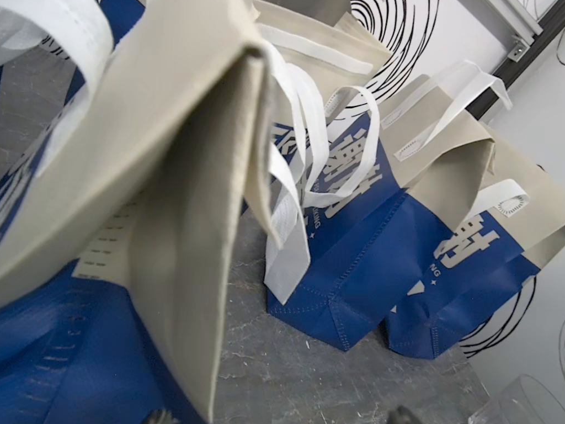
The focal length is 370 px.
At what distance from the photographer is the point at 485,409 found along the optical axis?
1.529 ft

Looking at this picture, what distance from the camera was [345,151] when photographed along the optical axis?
0.46 metres

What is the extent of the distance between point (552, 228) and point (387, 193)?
21.3cm

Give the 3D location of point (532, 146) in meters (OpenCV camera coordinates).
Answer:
(0.449, -0.111, 0.675)

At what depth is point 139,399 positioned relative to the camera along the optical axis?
0.398 ft

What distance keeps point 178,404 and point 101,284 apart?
42 millimetres

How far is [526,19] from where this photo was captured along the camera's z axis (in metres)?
0.66

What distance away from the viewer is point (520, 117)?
2.324ft

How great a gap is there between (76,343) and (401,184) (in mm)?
271

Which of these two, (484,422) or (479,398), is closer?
(484,422)

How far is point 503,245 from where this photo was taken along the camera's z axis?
425 mm

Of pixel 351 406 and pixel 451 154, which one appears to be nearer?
pixel 451 154

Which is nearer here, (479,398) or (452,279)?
(452,279)

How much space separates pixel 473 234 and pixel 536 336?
26.8 centimetres

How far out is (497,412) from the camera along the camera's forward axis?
444mm

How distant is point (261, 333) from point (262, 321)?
15mm

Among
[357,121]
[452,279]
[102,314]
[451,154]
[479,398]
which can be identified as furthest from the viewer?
[479,398]

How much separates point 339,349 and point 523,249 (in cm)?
23.0

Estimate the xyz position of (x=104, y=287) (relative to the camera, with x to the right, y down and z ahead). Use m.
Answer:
(-0.057, 0.022, 0.116)

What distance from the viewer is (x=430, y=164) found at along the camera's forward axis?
0.31 metres

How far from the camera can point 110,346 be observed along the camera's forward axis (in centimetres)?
11.8

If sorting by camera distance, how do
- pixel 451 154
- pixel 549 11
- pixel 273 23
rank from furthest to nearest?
pixel 549 11, pixel 451 154, pixel 273 23

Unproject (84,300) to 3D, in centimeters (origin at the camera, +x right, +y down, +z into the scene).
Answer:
(-6.1, 2.6, 11.3)
